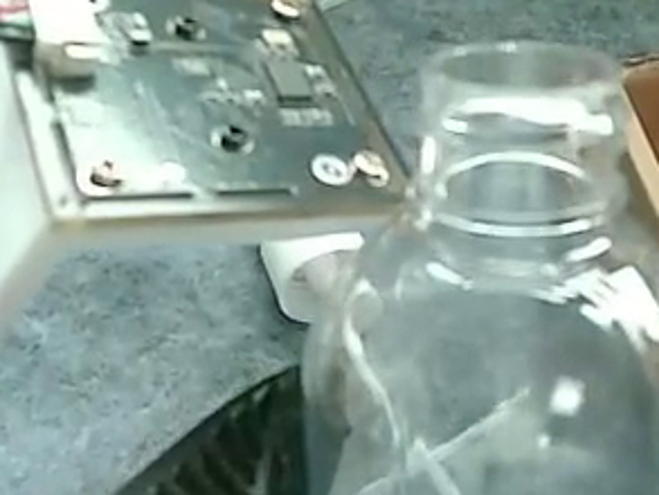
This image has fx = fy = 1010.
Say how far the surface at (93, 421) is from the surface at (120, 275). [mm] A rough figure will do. 38
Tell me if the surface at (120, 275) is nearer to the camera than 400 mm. Yes.
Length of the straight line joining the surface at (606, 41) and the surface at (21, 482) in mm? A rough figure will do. 195
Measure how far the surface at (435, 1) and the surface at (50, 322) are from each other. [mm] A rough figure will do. 149
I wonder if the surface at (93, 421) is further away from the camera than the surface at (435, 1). No.
